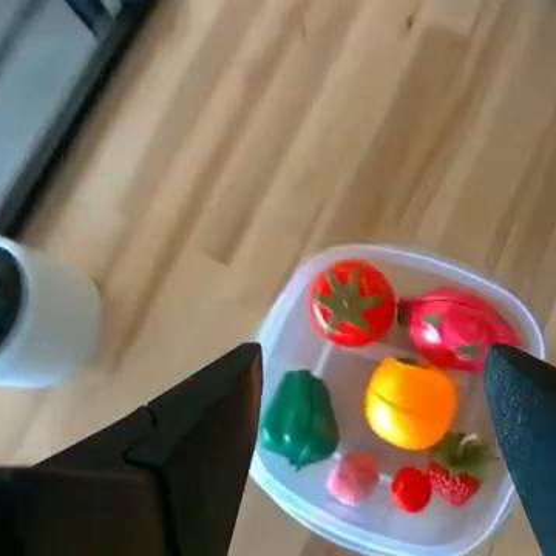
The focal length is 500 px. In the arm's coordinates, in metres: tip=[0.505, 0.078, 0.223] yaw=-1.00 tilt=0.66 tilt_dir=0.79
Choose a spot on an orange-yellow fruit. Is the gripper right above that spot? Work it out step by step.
Orange-yellow fruit: pixel (411, 396)
Going straight down, the gripper lands at: (412, 407)
Offset right in the picture ≈ -0.001 m
Offset up in the picture ≈ 0.006 m
Picture right, in the arm's axes = (cos(yaw), sin(yaw)) = (cos(-1.00), sin(-1.00)) = (0.540, -0.841)
Picture up, in the arm's axes = (-sin(yaw), cos(yaw)) = (0.841, 0.540)
Move = offset right · picture right + offset up · picture up = -0.001 · (0.540, -0.841) + 0.006 · (0.841, 0.540) = (0.005, 0.004) m
Target = tip + move = (0.505, 0.078) + (0.005, 0.004) = (0.510, 0.082) m
Distance to move = √(0.005² + 0.004²) = 0.006 m
Lined up (within 0.02 m)? 0.006 < 0.02, so yes
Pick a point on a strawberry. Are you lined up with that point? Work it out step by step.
Strawberry: pixel (457, 470)
Going straight down, the gripper lands at: (412, 407)
Offset right in the picture ≈ 0.023 m
Offset up in the picture ≈ -0.033 m
Picture right, in the arm's axes = (cos(yaw), sin(yaw)) = (cos(-1.00), sin(-1.00)) = (0.540, -0.841)
Picture up, in the arm's axes = (-sin(yaw), cos(yaw)) = (0.841, 0.540)
Move = offset right · picture right + offset up · picture up = 0.023 · (0.540, -0.841) + (-0.033) · (0.841, 0.540) = (-0.015, -0.037) m
Target = tip + move = (0.505, 0.078) + (-0.015, -0.037) = (0.490, 0.041) m
Distance to move = √((-0.015)² + (-0.037)²) = 0.040 m
Lined up (within 0.02 m)? 0.040 ≥ 0.02, so no
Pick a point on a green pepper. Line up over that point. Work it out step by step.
Green pepper: pixel (300, 417)
Going straight down, the gripper lands at: (412, 407)
Offset right in the picture ≈ -0.064 m
Offset up in the picture ≈ -0.004 m
Picture right, in the arm's axes = (cos(yaw), sin(yaw)) = (cos(-1.00), sin(-1.00)) = (0.540, -0.841)
Picture up, in the arm's axes = (-sin(yaw), cos(yaw)) = (0.841, 0.540)
Move = offset right · picture right + offset up · picture up = -0.064 · (0.540, -0.841) + (-0.004) · (0.841, 0.540) = (-0.038, 0.052) m
Target = tip + move = (0.505, 0.078) + (-0.038, 0.052) = (0.467, 0.130) m
Distance to move = √((-0.038)² + 0.052²) = 0.064 m
Lined up to begin with (within 0.02 m)? 0.064 ≥ 0.02, so no
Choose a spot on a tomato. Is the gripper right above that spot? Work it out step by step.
Tomato: pixel (351, 298)
Going straight down, the gripper lands at: (412, 407)
Offset right in the picture ≈ -0.032 m
Offset up in the picture ≈ 0.062 m
Picture right, in the arm's axes = (cos(yaw), sin(yaw)) = (cos(-1.00), sin(-1.00)) = (0.540, -0.841)
Picture up, in the arm's axes = (-sin(yaw), cos(yaw)) = (0.841, 0.540)
Move = offset right · picture right + offset up · picture up = -0.032 · (0.540, -0.841) + 0.062 · (0.841, 0.540) = (0.035, 0.060) m
Target = tip + move = (0.505, 0.078) + (0.035, 0.060) = (0.540, 0.138) m
Distance to move = √(0.035² + 0.060²) = 0.069 m
Lined up (within 0.02 m)? 0.069 ≥ 0.02, so no
